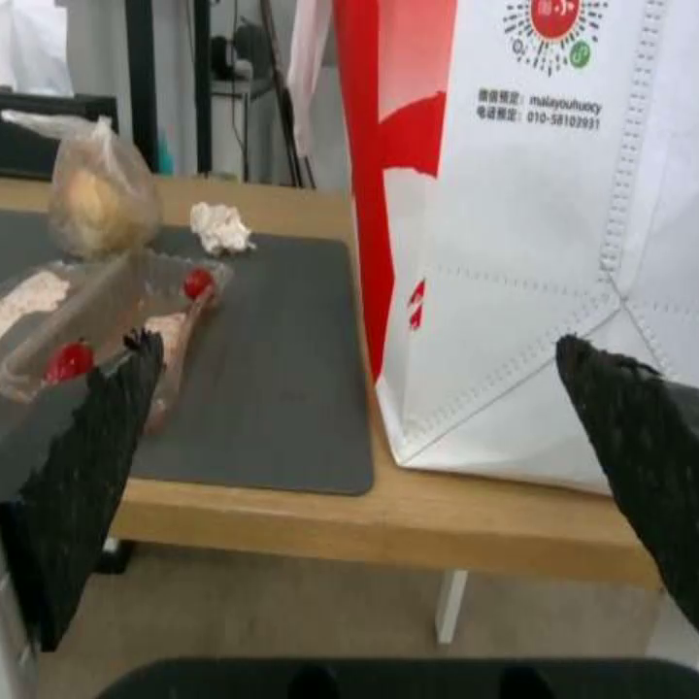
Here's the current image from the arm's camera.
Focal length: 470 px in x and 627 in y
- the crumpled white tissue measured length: 0.068 metres
